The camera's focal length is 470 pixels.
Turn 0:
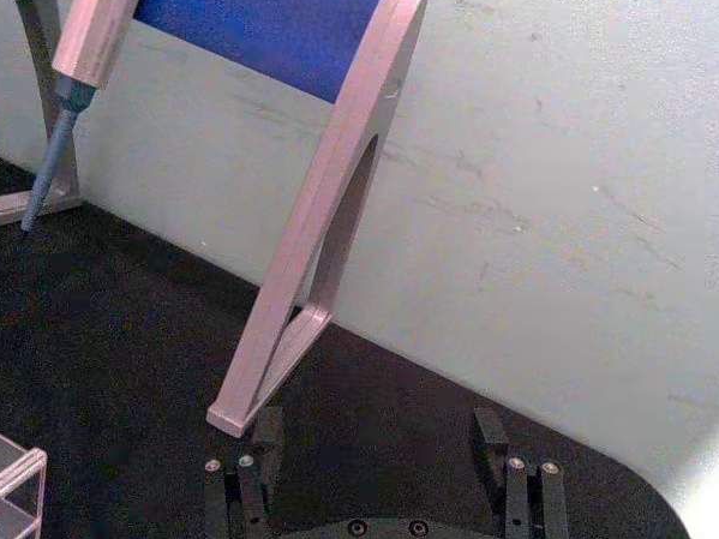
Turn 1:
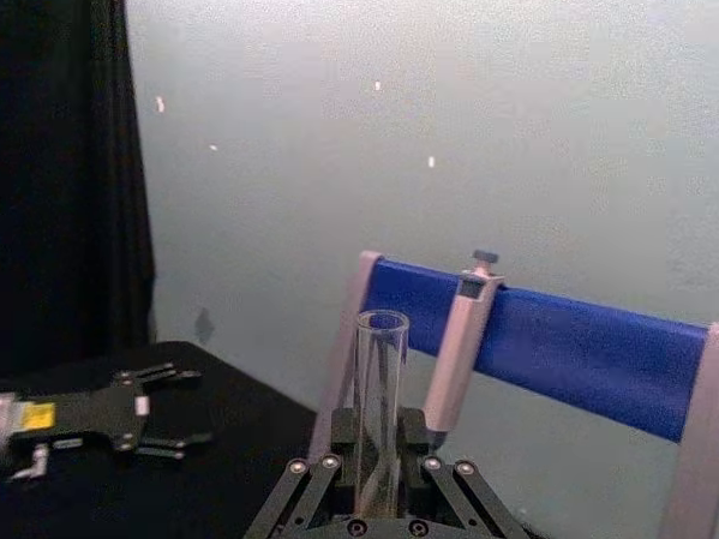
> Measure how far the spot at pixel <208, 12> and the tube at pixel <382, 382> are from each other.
79.5 cm.
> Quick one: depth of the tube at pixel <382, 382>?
14.0 cm.
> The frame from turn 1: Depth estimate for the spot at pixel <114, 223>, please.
95.1 cm.
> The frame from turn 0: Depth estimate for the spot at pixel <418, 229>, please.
40.3 cm.
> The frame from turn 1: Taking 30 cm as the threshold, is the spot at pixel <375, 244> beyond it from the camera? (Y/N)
Y.
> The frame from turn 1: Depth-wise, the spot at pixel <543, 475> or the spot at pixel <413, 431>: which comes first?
The spot at pixel <413, 431>.
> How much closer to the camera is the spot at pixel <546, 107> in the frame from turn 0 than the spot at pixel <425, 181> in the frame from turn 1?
17.1 cm.
